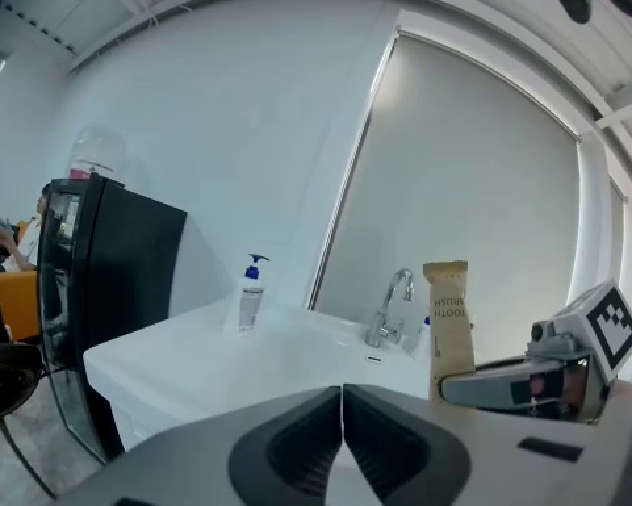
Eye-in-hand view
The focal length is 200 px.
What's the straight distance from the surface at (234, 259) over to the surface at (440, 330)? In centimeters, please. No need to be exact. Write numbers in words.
sixty-seven centimetres
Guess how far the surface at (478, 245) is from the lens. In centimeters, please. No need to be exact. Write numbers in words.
seventy-four centimetres
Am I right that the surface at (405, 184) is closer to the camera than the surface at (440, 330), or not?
no
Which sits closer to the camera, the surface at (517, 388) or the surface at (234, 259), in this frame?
the surface at (517, 388)
